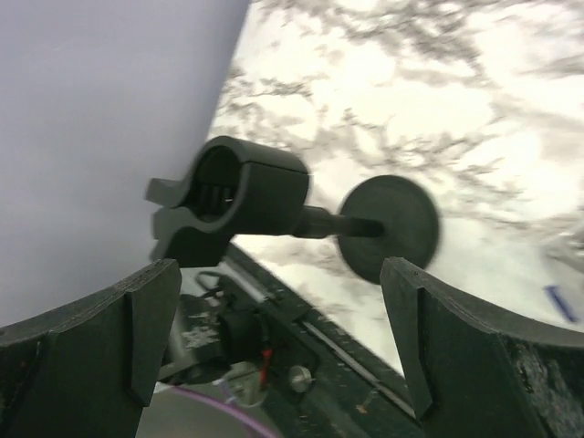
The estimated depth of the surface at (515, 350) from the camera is 0.06 m.
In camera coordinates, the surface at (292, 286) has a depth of 0.44 m.
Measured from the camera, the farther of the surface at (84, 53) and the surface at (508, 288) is the surface at (84, 53).
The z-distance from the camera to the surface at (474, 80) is 0.32 m.
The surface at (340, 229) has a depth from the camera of 0.29 m.
